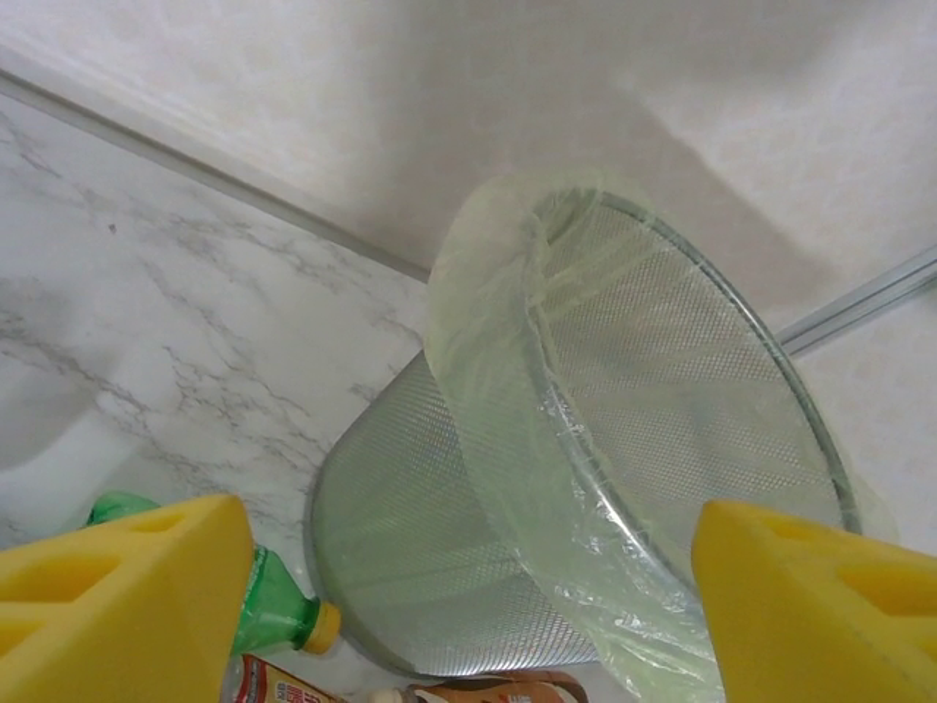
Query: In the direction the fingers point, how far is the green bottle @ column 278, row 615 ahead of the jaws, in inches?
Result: 5.8
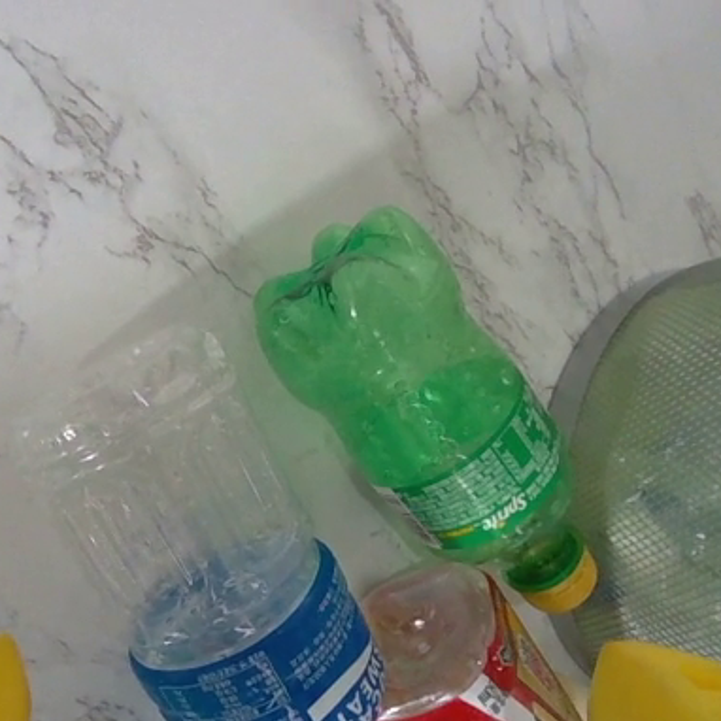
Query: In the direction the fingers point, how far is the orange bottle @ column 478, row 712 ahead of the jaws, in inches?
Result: 3.3
